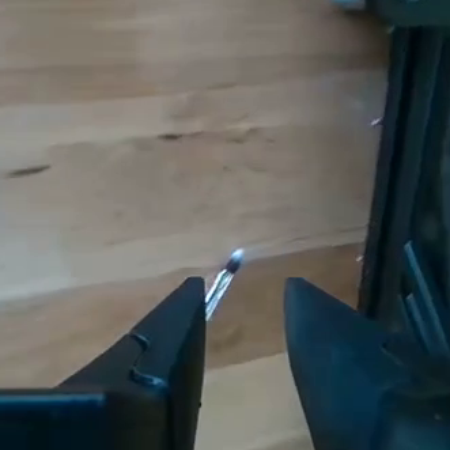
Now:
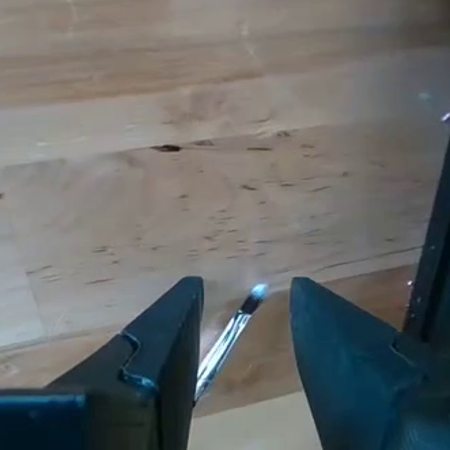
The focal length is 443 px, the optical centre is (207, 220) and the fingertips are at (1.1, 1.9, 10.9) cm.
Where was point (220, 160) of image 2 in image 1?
[208, 148]
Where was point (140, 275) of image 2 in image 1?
[149, 238]
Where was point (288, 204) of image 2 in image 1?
[260, 186]
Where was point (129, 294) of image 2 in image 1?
[140, 253]
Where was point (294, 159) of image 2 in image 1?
[262, 150]
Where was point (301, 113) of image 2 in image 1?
[266, 115]
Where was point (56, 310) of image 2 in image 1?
[83, 265]
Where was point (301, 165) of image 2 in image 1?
[267, 155]
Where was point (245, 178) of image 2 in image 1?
[227, 163]
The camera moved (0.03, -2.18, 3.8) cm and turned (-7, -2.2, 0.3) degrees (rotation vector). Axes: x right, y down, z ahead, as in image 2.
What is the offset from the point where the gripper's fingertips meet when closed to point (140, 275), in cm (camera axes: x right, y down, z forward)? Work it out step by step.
In image 1: (149, 238)
Lens distortion: small
Corrected for the turn = (149, 238) rotated by (7, 2.2, -0.3) degrees = (166, 184)
Disparity in y = 184 - 275 = -91 px
Pixels from centre = 184 - 220 = -36 px
Depth = (focal length · move down - pixels from centre · move ahead) / disparity = (443 · (-2.18) - (-36) · 3.8) / (-91) = (-965.74 - (-136.8)) / (-91) = -828.94 / (-91) = 9.1 cm
Right of the camera = (x - centre x) · depth / focal length = (140 - 207) · 9.1 / 443 = -1.4 cm
Down from the camera = (y - centre y) · depth / focal length = (275 - 220) · 9.1 / 443 = 1.1 cm
From the fingertips = (right, down, depth) - fingertips = (-1.4, 1.1, 9.1) - (1.1, 1.9, 10.9) = (-2.5, -0.8, -1.8) cm
Between the fingers? maybe
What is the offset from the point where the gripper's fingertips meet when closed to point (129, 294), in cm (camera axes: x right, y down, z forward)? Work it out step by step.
In image 1: (140, 253)
Lens distortion: small
Corrected for the turn = (140, 253) rotated by (7, 2.2, -0.3) degrees = (157, 199)
Disparity in y = 199 - 294 = -95 px
Pixels from centre = 199 - 220 = -21 px
Depth = (focal length · move down - pixels from centre · move ahead) / disparity = (443 · (-2.18) - (-21) · 3.8) / (-95) = (-965.74 - (-79.8)) / (-95) = -885.94 / (-95) = 9.3 cm
Right of the camera = (x - centre x) · depth / focal length = (129 - 207) · 9.3 / 443 = -1.6 cm
Down from the camera = (y - centre y) · depth / focal length = (294 - 220) · 9.3 / 443 = 1.6 cm
From the fingertips = (right, down, depth) - fingertips = (-1.6, 1.6, 9.3) - (1.1, 1.9, 10.9) = (-2.7, -0.3, -1.6) cm
Between the fingers? maybe
